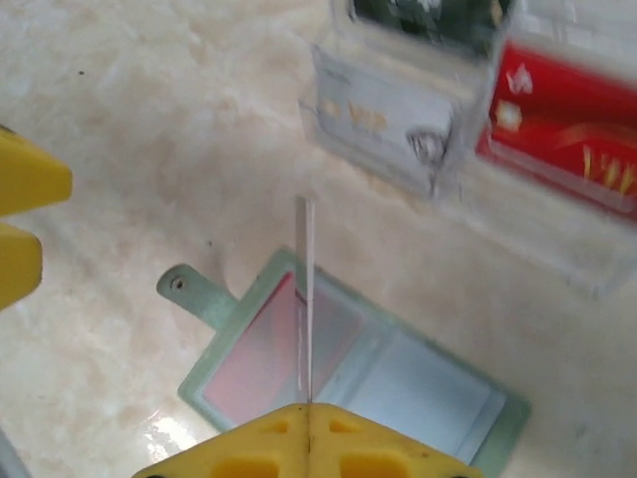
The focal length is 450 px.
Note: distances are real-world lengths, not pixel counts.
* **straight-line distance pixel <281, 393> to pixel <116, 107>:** 27cm.
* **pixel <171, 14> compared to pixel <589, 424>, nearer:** Pixel <589, 424>.
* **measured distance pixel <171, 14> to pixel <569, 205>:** 35cm.
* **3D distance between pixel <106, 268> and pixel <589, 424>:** 29cm.
